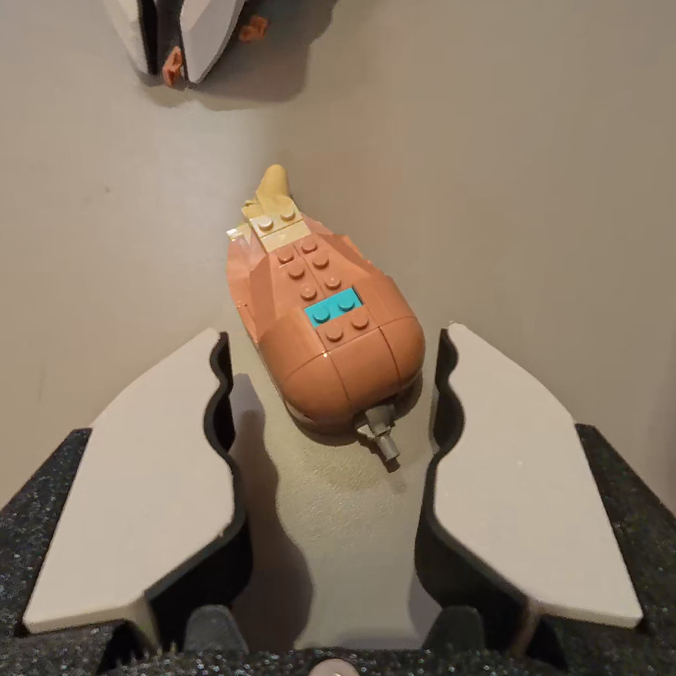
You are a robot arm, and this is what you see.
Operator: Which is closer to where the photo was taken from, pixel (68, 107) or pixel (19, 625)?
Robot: Pixel (19, 625) is nearer the lens.
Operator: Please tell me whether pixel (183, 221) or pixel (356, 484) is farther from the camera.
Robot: That's pixel (183, 221).
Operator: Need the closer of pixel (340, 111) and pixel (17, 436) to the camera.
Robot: The closer one is pixel (17, 436).
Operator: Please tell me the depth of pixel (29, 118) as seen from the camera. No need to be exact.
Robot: Approximately 21 centimeters.
